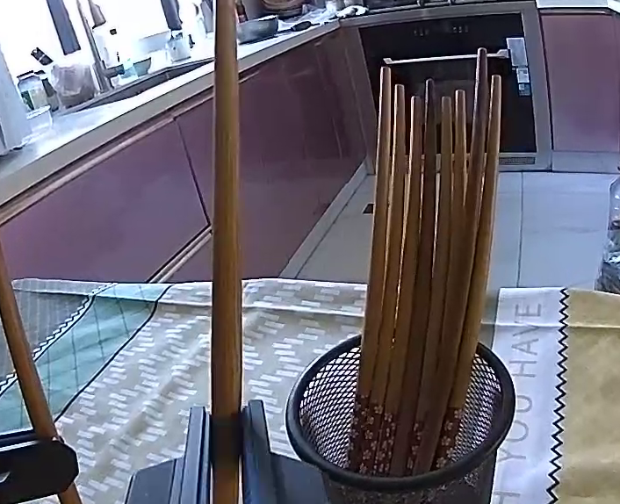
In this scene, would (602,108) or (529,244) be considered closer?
(529,244)

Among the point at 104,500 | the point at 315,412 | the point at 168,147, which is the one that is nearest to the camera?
the point at 315,412

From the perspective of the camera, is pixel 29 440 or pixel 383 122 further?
pixel 383 122

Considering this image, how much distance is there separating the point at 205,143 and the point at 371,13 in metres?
1.29

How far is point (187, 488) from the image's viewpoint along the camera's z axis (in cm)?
8.3

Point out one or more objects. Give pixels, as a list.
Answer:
- mesh holder (402, 428)

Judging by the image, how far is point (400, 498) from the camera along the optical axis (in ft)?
0.55

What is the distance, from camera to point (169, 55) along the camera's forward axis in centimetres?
199.7

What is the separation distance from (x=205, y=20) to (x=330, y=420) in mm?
2367

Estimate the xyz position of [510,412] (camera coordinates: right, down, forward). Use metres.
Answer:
(0.073, 0.055, 0.177)

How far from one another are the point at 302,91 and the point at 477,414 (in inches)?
75.18

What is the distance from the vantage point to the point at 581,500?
9.03 inches

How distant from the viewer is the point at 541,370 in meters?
0.32

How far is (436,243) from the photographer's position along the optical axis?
223 millimetres

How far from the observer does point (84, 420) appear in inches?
13.94

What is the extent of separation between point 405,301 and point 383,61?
2.29 meters

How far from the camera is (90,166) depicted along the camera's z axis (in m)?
0.99

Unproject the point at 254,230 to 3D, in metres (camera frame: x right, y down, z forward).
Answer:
(-0.166, -0.065, 1.616)
